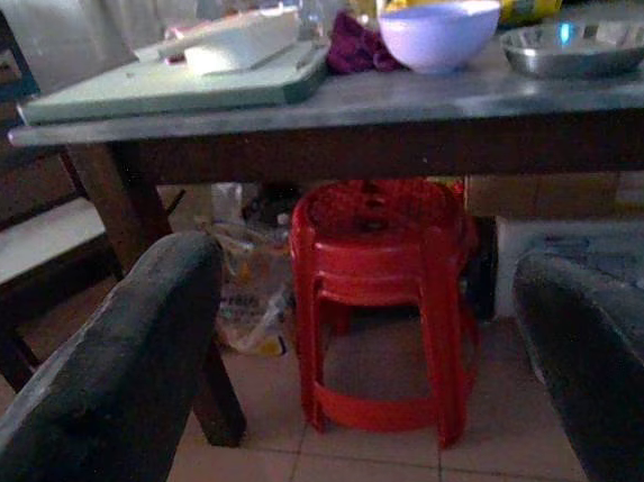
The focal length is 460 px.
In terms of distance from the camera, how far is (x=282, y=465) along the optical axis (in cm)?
91.9

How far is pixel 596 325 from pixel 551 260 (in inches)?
0.94

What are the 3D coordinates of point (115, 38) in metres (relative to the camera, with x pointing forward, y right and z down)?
(1.169, -0.528, -0.518)

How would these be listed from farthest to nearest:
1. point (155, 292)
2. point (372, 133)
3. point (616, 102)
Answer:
point (372, 133) > point (616, 102) > point (155, 292)

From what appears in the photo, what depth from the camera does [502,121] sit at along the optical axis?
1.515ft

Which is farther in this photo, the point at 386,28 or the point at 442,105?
the point at 386,28

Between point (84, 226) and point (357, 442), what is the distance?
732mm

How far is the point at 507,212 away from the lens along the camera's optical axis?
1.01 metres

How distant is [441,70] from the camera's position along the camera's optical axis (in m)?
0.52

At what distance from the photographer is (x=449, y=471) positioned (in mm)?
856

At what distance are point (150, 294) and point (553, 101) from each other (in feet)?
1.44

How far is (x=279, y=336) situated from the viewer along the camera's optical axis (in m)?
1.12

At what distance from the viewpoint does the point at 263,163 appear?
1.839 feet

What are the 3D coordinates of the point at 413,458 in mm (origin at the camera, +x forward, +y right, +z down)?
(888, 179, 428)

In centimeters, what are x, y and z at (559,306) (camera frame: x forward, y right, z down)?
(8.3, 4.4, 1.2)

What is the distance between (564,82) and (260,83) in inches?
12.41

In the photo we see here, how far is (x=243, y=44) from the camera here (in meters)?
0.56

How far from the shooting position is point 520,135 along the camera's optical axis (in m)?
0.47

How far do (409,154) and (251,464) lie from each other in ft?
2.40

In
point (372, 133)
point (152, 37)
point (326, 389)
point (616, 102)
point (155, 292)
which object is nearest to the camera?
point (155, 292)

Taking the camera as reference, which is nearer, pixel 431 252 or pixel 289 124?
pixel 289 124

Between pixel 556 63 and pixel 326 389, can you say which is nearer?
pixel 556 63

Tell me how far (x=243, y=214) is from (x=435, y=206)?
549 millimetres
